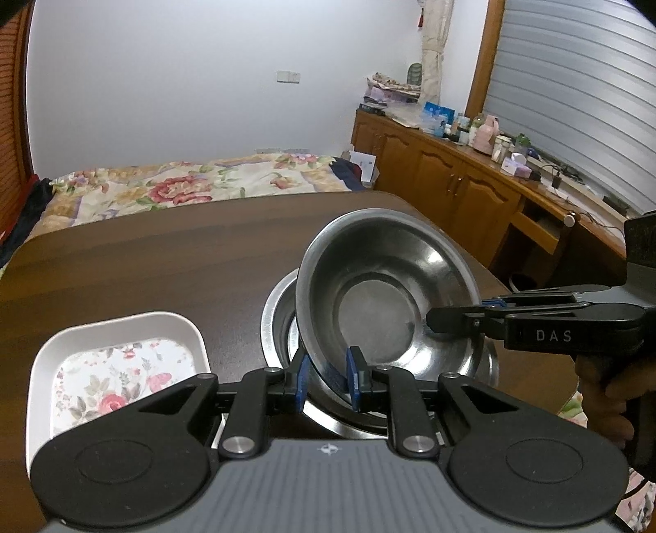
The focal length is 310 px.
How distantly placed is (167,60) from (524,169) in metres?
2.133

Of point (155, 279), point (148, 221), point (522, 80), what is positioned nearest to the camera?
point (155, 279)

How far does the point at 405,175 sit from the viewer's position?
69.18 inches

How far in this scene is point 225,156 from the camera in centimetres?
193.0

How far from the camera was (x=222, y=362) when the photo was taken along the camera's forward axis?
22.2 centimetres

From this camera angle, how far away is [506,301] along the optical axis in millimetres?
199

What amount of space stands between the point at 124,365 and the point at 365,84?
2426mm

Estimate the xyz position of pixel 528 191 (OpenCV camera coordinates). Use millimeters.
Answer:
(835, -393, 1050)

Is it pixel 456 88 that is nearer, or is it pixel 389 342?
pixel 389 342

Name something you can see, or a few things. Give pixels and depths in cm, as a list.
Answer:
- floral cover [185,189]: 103.7 cm
- nested bowls [279,312]: 20.4 cm
- table [164,263]: 30.0 cm
- steel bowl [386,295]: 21.5 cm
- cluttered wooden cabinet [451,164]: 140.7 cm

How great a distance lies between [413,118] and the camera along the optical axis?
1727mm

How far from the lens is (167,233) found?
343 mm

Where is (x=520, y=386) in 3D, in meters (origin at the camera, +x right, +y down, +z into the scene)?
(0.186, 0.099, 0.244)

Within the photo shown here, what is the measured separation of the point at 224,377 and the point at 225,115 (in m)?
2.050

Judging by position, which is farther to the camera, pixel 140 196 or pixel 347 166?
pixel 347 166

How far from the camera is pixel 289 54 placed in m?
1.620

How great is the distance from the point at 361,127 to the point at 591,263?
196.5 cm

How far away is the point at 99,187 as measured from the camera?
923mm
